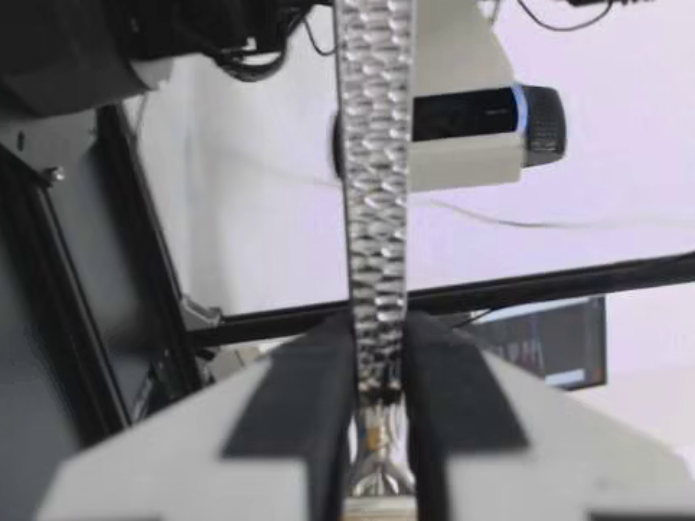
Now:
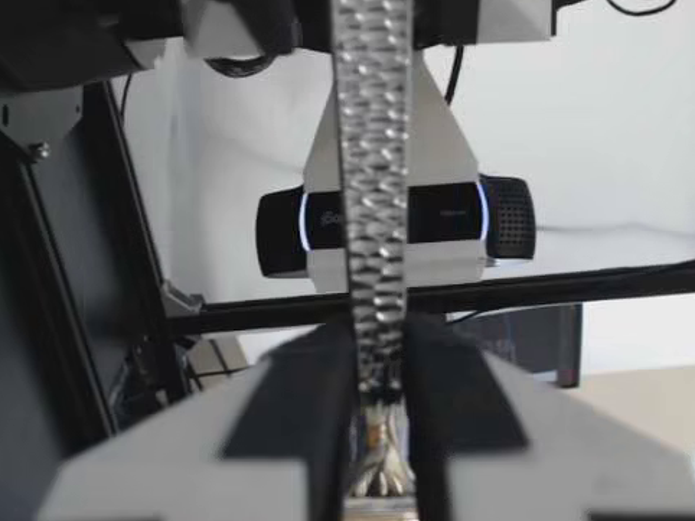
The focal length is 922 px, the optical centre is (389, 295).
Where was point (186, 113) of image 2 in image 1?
[198, 131]
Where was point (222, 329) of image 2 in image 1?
[241, 340]
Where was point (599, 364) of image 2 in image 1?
[621, 360]
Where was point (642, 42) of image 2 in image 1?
[640, 37]
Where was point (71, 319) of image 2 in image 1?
[92, 335]
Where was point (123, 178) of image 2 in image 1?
[138, 197]
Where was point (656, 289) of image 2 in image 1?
[667, 280]
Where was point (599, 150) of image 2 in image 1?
[603, 146]
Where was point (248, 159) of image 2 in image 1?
[260, 173]
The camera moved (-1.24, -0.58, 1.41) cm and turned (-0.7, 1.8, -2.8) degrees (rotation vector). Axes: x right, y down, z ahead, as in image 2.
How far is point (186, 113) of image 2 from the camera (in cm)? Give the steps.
In image 1: (198, 131)
Lens distortion: small
With the camera's turn undone = (198, 131) rotated by (0.7, -1.8, 2.8) degrees = (176, 108)
Parallax in x = 176 - 186 = -10 px
Pixels from centre = 176 - 389 = -213 px
Depth = (focal length × move right - pixels from centre × move ahead) / parallax = (922 × (-1.24) - (-213) × 1.41) / (-10) = (-1143.28 - (-300.33)) / (-10) = -842.95 / (-10) = 84.3 cm
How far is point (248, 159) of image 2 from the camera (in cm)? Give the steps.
In image 1: (260, 173)
Lens distortion: small
With the camera's turn undone = (260, 173) rotated by (0.7, -1.8, 2.8) degrees = (237, 154)
Parallax in x = 237 - 248 = -11 px
Pixels from centre = 237 - 389 = -152 px
Depth = (focal length × move right - pixels from centre × move ahead) / parallax = (922 × (-1.24) - (-152) × 1.41) / (-11) = (-1143.28 - (-214.32)) / (-11) = -928.96 / (-11) = 84.5 cm
